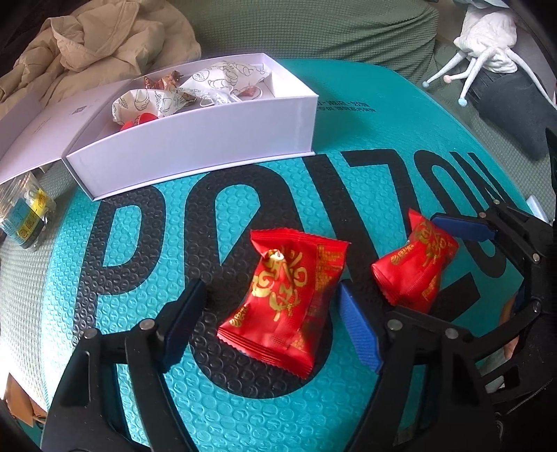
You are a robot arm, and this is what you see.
I'm wondering how far the surface at (178, 213) is from the mat near (348, 146). Answer in a sentence.

It's about 17.3 cm.

For the log: distance between the surface at (367, 122) and the surface at (207, 154)? Tell me briefly.

Roughly 20.1 cm.

camera to the mat near (348, 146) distance pls
Tell me briefly.

Roughly 19.9 cm.

What depth does the camera see the surface at (363, 300) at? Tell me briefly.

Around 8.7 cm.

how much farther is the surface at (207, 154) compared to the surface at (187, 250)
Tell me briefly.

Just about 2.8 cm.

What's the z-distance of the surface at (367, 122) from the camera? Answer in a sentence.

The surface at (367, 122) sits about 23.2 cm away.

Does the surface at (331, 285) sit beyond the 25 cm mark from the camera?

No.

